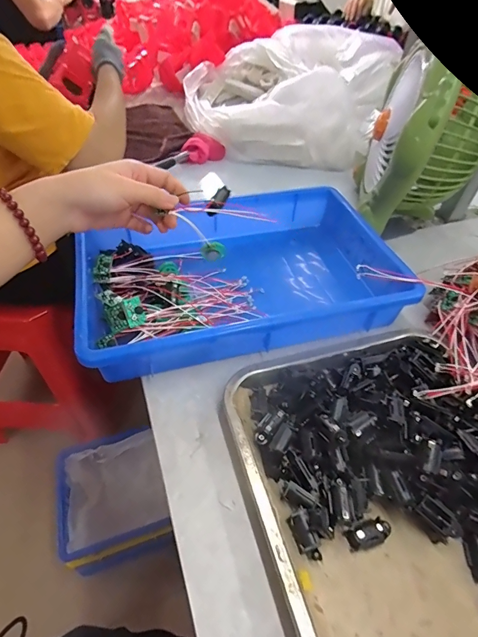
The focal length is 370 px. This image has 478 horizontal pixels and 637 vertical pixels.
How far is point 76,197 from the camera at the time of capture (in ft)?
1.06

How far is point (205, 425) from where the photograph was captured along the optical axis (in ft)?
1.15

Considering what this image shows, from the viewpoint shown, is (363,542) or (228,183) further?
(228,183)

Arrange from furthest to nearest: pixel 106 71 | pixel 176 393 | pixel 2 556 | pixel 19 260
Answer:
pixel 2 556
pixel 106 71
pixel 176 393
pixel 19 260

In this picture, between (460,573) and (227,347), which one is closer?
(460,573)

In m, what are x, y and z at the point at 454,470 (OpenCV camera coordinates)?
(0.169, 0.119, 0.286)

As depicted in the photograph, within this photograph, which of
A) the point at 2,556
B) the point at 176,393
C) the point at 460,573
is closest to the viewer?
the point at 460,573

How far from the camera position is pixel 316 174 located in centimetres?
72.7

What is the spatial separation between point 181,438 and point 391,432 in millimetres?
189

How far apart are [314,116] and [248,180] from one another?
16.9 cm

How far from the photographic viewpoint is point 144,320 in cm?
38.1

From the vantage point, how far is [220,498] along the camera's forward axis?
0.997 ft

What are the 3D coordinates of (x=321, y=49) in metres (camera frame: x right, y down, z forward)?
(0.207, -0.680, 0.925)

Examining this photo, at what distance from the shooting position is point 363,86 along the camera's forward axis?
2.649 feet

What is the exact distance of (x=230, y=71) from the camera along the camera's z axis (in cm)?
100.4

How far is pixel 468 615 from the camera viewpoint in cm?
25.3

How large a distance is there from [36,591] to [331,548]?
3.373ft

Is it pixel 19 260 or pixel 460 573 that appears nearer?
pixel 460 573

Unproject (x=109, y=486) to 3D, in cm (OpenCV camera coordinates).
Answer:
(-30.7, 39.8, 86.4)

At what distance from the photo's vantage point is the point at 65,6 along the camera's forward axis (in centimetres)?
144.6

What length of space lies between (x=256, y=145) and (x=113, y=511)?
32.74 inches

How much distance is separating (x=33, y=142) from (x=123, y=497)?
72.8 cm

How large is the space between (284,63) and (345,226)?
1.998ft
